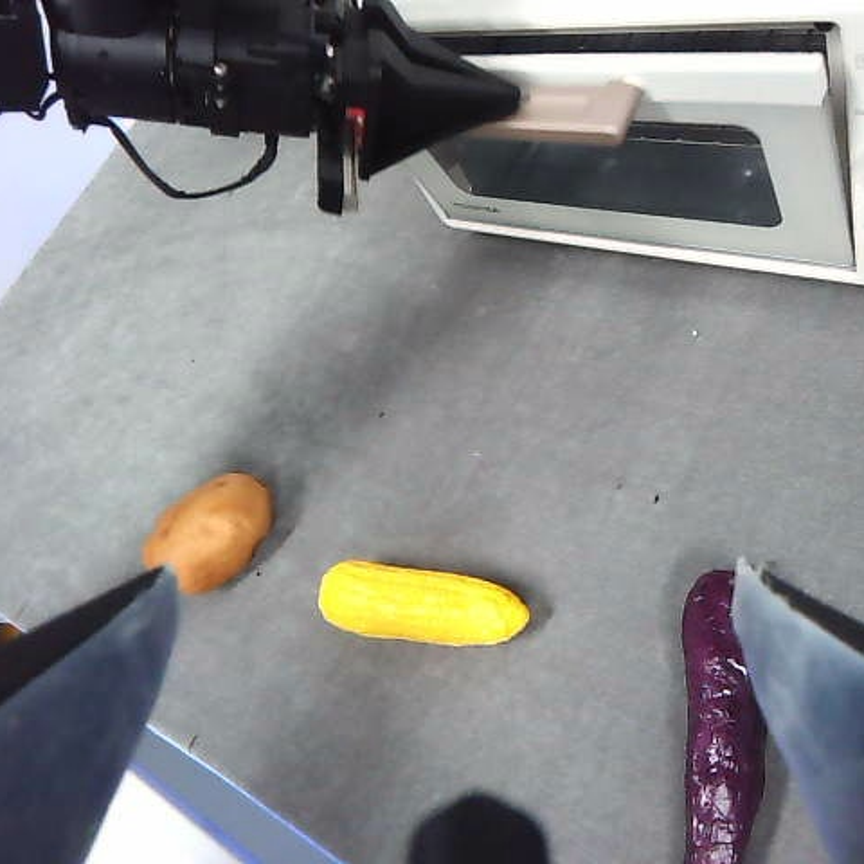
the handle at pixel (x=573, y=112) offset from gripper (L/R) ... right: 2.0 inches
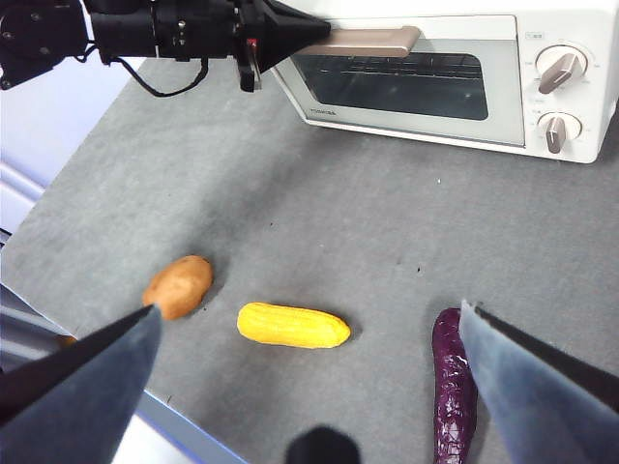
the eggplant at pixel (x=455, y=388) offset from gripper (L/R) ... right: 4.7 inches
